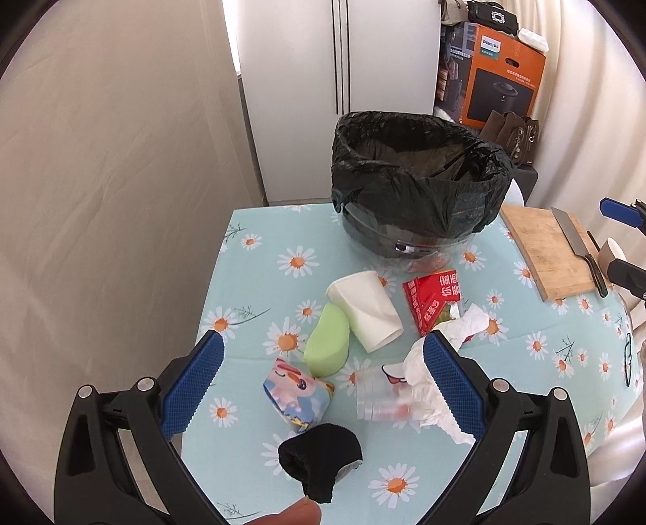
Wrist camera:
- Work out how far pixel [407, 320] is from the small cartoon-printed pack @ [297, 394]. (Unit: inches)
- 7.4 in
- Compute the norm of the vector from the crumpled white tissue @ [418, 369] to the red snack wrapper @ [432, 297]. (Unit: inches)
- 5.7 in
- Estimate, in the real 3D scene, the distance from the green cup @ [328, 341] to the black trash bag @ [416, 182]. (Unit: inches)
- 7.1 in
